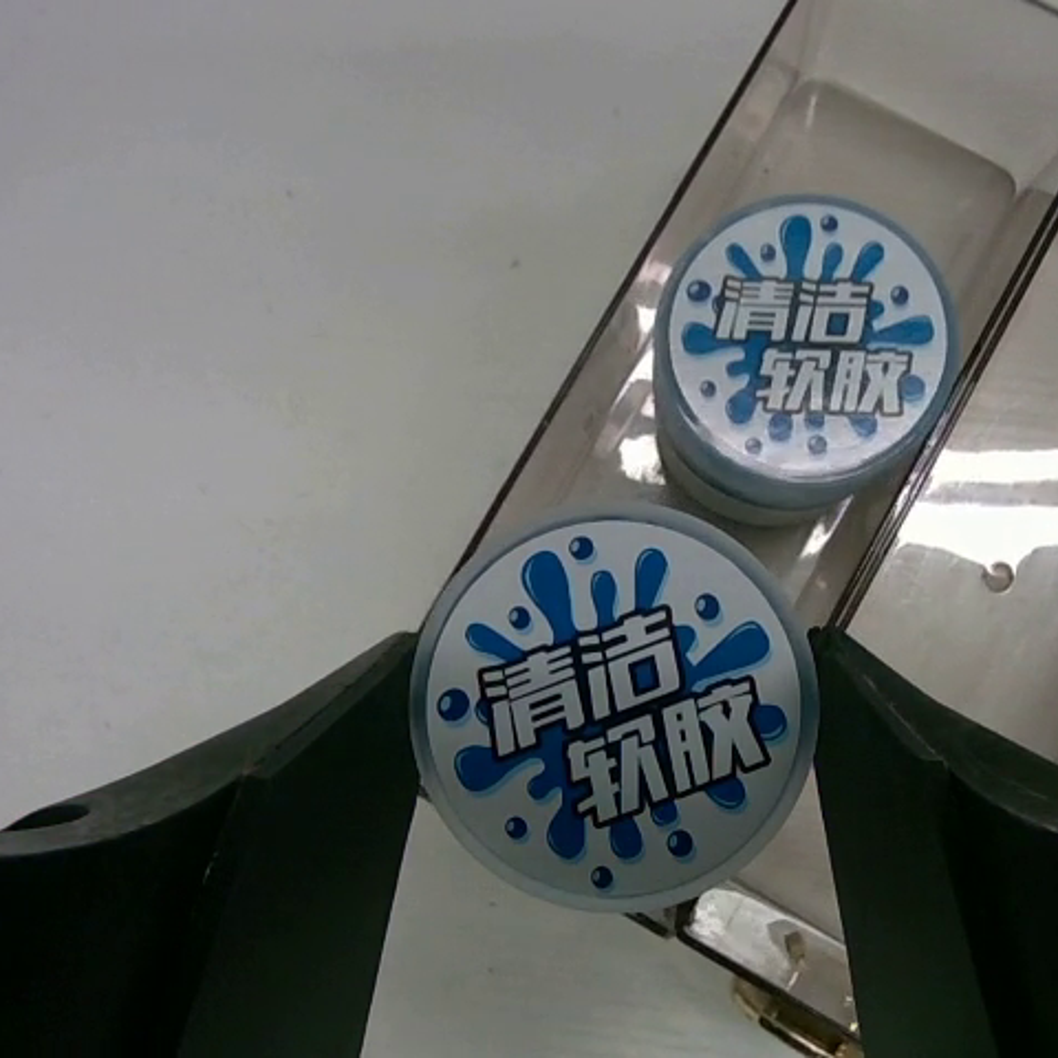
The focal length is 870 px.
Input: Someone faces the lens and wants the round blue-and-white jar @ column 613, row 682. Starting from the round blue cleaning-gel jar @ column 805, row 320, which way should they reach, their left or right?
Options: right | left
Output: right
Input: If the screen darkens row by row starting at the top, which of the round blue cleaning-gel jar @ column 805, row 320 or the round blue-and-white jar @ column 613, row 682 goes dark first?
Options: the round blue cleaning-gel jar | the round blue-and-white jar
Output: the round blue cleaning-gel jar
Input: To slide the round blue-and-white jar @ column 613, row 682 toward the round blue cleaning-gel jar @ column 805, row 320, which way should I push it, right or left, from the camera's view?
Options: right | left
Output: right
Input: Which of the round blue cleaning-gel jar @ column 805, row 320 or the round blue-and-white jar @ column 613, row 682 would a wiper moving downward from the image's top border reach sooner?
Options: the round blue cleaning-gel jar | the round blue-and-white jar
Output: the round blue cleaning-gel jar
